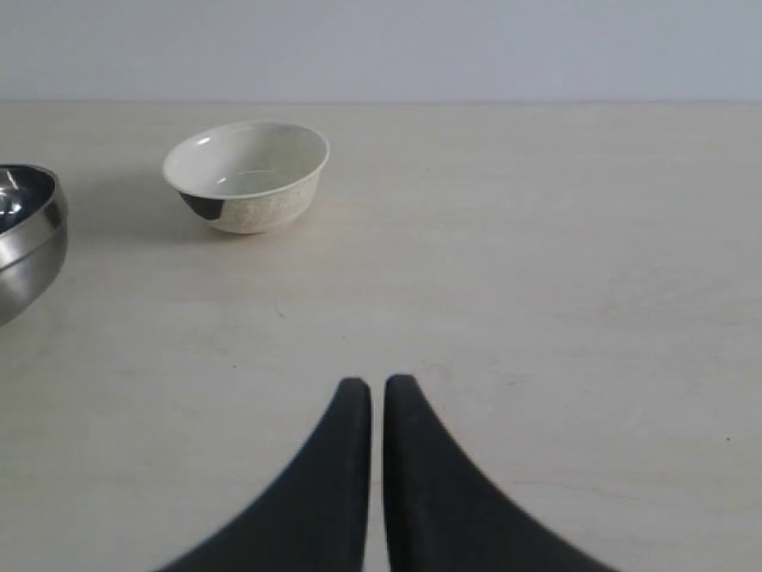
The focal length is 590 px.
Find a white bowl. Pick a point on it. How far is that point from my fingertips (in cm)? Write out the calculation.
Where the fingertips would meet: pixel (376, 418), depth ~ 12.0 cm
White bowl: pixel (247, 175), depth ~ 50.3 cm
Forward = object depth - fingertip depth = 50.3 - 12.0 = 38.3 cm
Right of the fingertips ~ -11.3 cm
Down from the fingertips ~ -10.6 cm
Straight-line distance = sqrt(forward**2 + right**2 + down**2) = sqrt(38.3**2 + (-11.3)**2 + (-10.6)**2) = 41.3 cm
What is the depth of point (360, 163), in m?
0.552
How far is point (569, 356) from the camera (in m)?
0.348
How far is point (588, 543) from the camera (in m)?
0.261
